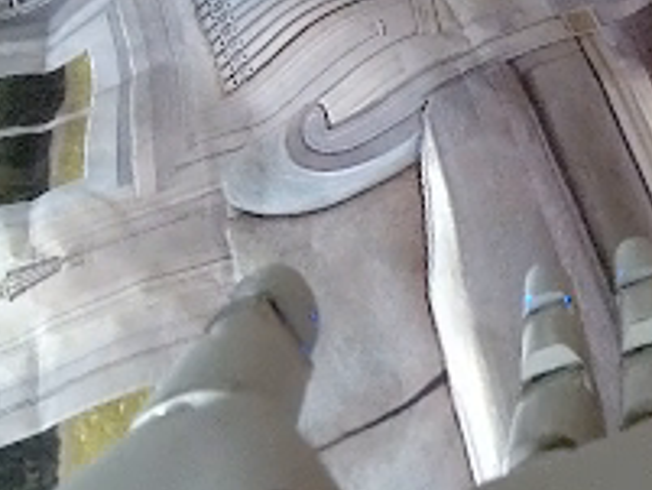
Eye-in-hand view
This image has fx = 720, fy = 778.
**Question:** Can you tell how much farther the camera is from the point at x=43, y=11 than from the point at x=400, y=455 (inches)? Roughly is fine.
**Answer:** 14 inches.

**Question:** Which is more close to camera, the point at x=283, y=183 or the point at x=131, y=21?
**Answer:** The point at x=283, y=183.

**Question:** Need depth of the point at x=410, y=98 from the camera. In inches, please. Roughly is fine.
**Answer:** 22 inches.

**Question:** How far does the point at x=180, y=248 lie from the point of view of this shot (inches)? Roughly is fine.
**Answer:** 24 inches.

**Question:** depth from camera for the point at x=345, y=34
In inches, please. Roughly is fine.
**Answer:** 24 inches.

